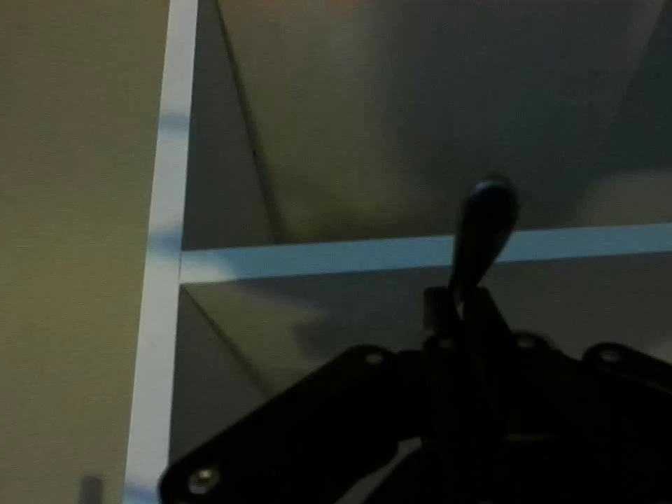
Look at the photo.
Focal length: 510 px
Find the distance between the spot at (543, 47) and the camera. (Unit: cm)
Somewhere near 34 centimetres.
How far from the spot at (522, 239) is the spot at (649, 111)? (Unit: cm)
Roughly 30 centimetres.
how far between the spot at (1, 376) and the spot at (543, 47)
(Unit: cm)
About 58 centimetres, straight-line.
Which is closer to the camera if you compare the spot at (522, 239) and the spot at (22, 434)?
Pretty sure it's the spot at (522, 239).
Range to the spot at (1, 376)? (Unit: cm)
Maybe 54 centimetres.
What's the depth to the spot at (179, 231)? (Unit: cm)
The depth is 20 centimetres.
